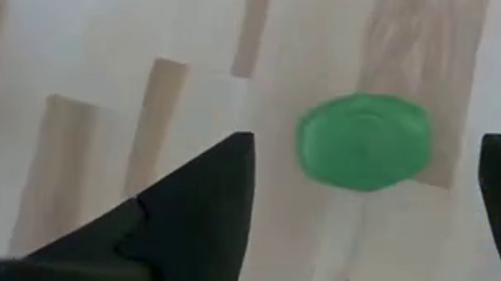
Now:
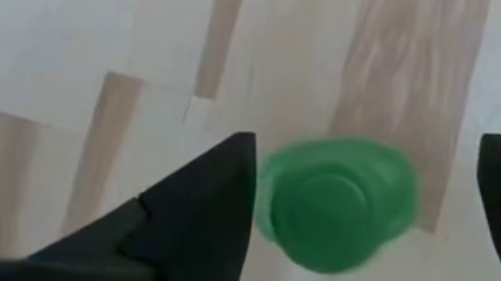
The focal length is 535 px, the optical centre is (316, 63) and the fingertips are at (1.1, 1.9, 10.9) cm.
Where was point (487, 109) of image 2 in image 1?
[493, 75]
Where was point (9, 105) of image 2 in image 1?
[71, 91]
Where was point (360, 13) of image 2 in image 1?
out of view
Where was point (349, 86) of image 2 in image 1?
[369, 57]
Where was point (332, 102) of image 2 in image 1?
[355, 72]
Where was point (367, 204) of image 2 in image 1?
[396, 140]
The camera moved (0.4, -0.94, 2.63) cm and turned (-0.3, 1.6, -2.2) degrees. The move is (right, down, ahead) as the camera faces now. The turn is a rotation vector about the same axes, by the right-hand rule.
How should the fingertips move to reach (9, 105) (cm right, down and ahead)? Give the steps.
Same point in image 1: (71, 91)
Lens distortion: small
Corrected for the turn = (71, 91) rotated by (0.3, -1.6, 2.2) degrees = (52, 79)
Parallax in x = 52 − 9 = 43 px
Pixels from centre = 52 − 316 = -264 px
Depth = (focal length × move right − pixels from centre × move ahead) / parallax = (535 × 0.4 − (-264) × 2.63) / 43 = (214 − (-694.32)) / 43 = 908.32 / 43 = 21.1 cm
Right of the camera = (x − centre x) × depth / focal length = (9 − 316) × 21.1 / 535 = -12.1 cm
Down from the camera = (y − centre y) × depth / focal length = (105 − 63) × 21.1 / 535 = 1.7 cm
From the fingertips = (right, down, depth) − fingertips = (-12.1, 1.7, 21.1) − (1.1, 1.9, 10.9) = (-13.2, -0.2, 10.2) cm
Between the fingers? no
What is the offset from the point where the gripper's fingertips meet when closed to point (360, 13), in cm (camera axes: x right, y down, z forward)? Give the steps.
Same point in image 1: out of view, so can't triangulate
Estimated depth ≈ 19.9 cm
Right of the camera = (x − centre x) × depth / focal length = (360 − 316) × 19.9 / 535 = 1.6 cm
Down from the camera = (y − centre y) × depth / focal length = (13 − 63) × 19.9 / 535 = -1.9 cm
From the fingertips = (right, down, depth) − fingertips = (1.6, -1.9, 19.9) − (1.1, 1.9, 10.9) = (0.5, -3.8, 9.0) cm
Between the fingers? no
